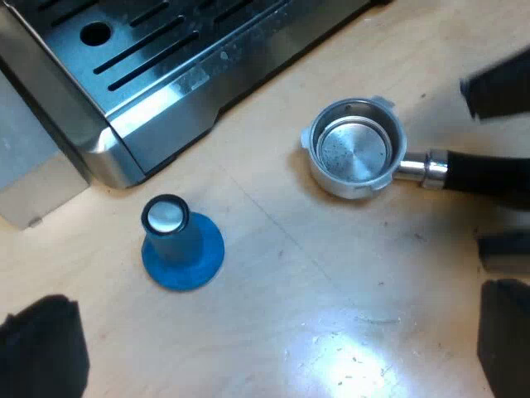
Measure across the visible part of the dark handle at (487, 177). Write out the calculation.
Actual size ≈ 2.4 cm
Edge pixels: (486, 194), (490, 157)
Apparent size = sqrt((490 - 486)^2 + (194 - 157)^2) = 37 px
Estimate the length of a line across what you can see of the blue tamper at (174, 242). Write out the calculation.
Actual size ≈ 4.9 cm
Edge pixels: (143, 242), (223, 242)
Apparent size = 223 - 143 = 80 px
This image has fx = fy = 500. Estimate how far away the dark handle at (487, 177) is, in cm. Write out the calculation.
Distance from the camera = focal length * actual size / apparent size = 500 * 2.4 / 37 = 32.4 cm
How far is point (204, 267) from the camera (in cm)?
30.6
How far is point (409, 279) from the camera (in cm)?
31.9
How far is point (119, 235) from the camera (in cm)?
32.6
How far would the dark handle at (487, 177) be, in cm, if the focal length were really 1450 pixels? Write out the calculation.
Distance from the camera = focal length * actual size / apparent size = 1450 * 2.4 / 37 = 94.1 cm
